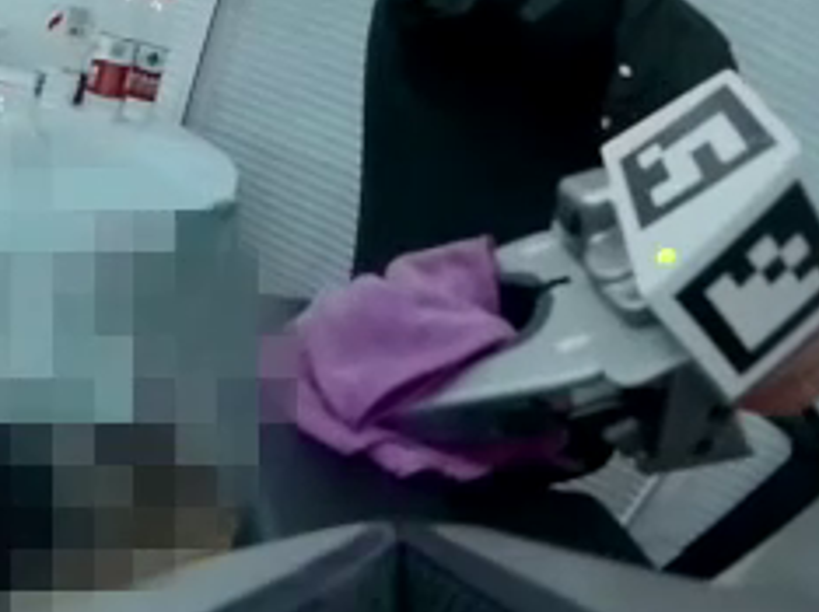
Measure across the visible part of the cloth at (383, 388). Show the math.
Physical size ~ 8.3 cm
Opposite edges: (294, 418), (484, 355)
Size in the image = sqrt((484 - 294)**2 + (418 - 355)**2) = 200 px
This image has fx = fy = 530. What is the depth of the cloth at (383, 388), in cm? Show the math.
Depth = focal length * physical size / size in the image = 530 * 8.3 / 200 = 22.0 cm
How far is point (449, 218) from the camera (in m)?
0.580
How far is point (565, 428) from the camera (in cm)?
20.2
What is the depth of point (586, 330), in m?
0.189
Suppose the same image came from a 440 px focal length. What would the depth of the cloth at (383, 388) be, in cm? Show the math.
Depth = focal length * physical size / size in the image = 440 * 8.3 / 200 = 18.3 cm
